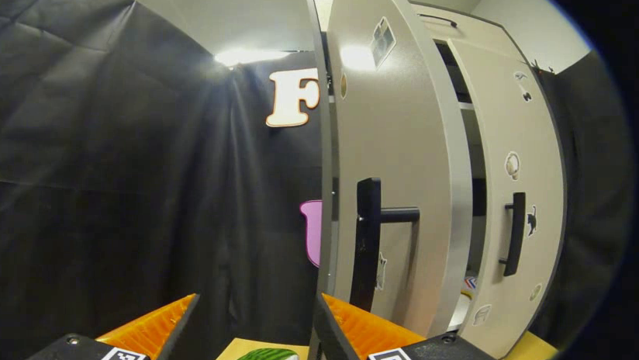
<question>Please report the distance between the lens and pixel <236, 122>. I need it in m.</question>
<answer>1.030</answer>
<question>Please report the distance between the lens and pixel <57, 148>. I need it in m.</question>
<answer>0.274</answer>
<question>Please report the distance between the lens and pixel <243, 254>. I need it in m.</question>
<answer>0.976</answer>
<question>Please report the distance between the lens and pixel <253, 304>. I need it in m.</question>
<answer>0.954</answer>
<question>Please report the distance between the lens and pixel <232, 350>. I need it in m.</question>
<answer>0.685</answer>
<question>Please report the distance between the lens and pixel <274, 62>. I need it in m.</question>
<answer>1.041</answer>
